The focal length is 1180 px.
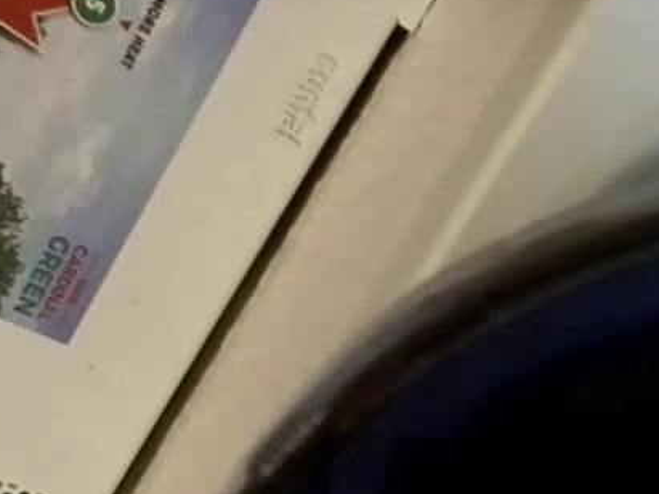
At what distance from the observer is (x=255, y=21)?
32.7cm

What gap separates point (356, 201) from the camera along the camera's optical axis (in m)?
0.327

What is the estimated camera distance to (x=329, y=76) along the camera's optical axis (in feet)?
1.092

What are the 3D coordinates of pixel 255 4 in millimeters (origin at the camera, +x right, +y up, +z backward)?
(-18, 63, -326)

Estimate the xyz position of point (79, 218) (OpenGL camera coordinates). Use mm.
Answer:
(-67, 7, -346)

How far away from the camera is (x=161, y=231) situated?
1.143ft

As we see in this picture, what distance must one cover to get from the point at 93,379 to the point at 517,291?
26.1 cm

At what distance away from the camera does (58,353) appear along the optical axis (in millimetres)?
362

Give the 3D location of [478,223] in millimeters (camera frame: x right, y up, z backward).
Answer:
(22, 3, -173)

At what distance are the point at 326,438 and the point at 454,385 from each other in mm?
16

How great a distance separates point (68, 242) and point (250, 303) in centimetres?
5.2

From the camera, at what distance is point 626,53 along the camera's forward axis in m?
0.167

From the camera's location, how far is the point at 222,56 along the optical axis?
330mm

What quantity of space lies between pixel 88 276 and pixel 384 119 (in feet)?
0.314

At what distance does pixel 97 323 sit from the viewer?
358 mm

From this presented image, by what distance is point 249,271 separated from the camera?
13.98 inches

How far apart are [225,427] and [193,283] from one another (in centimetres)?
4.3
